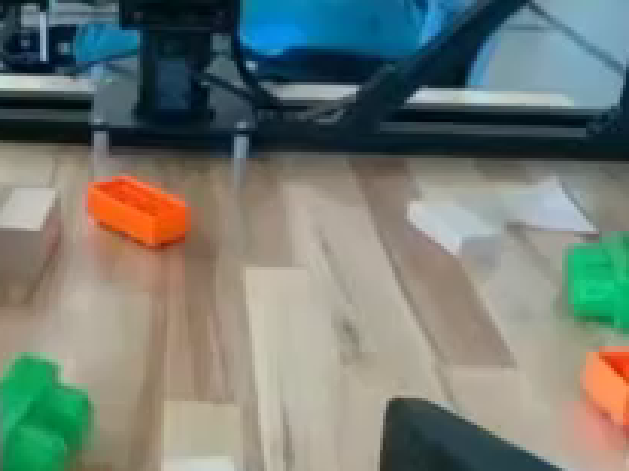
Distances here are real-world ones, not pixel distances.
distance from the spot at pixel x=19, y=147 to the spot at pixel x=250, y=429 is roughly 0.385 m
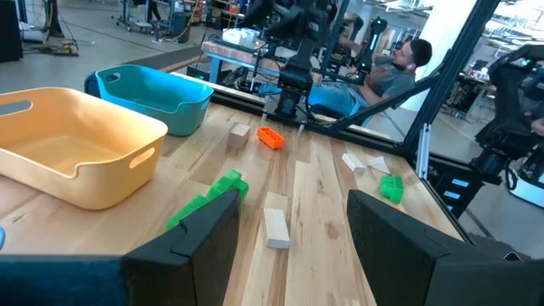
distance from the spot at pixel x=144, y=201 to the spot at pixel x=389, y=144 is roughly 0.680 m
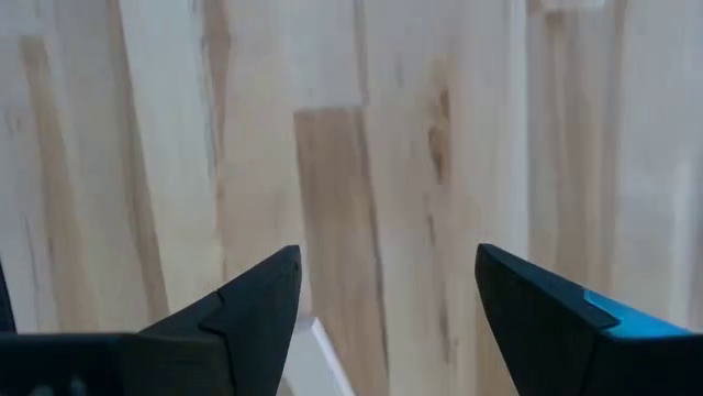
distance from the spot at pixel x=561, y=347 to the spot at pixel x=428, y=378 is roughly 0.175 m
